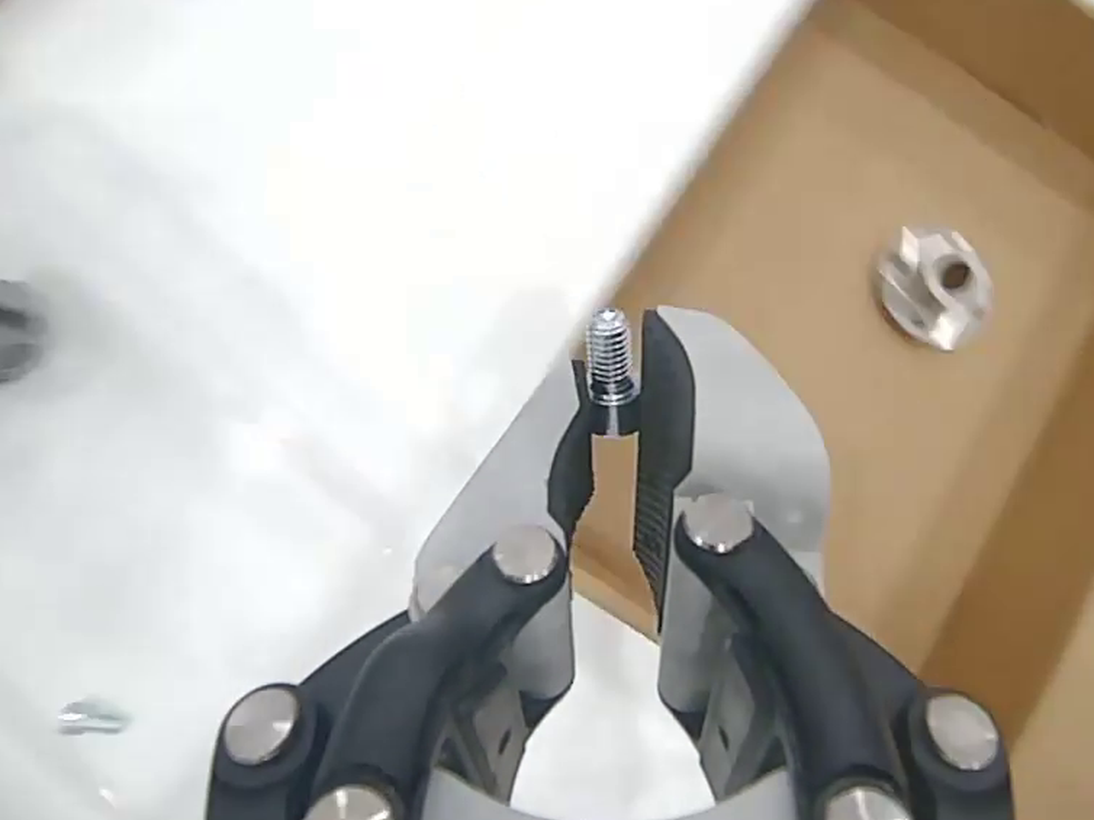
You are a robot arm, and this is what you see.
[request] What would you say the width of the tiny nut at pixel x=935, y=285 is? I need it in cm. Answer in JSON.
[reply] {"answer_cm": 5.4}
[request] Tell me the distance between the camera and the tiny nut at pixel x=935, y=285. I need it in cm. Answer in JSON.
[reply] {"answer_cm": 31.1}
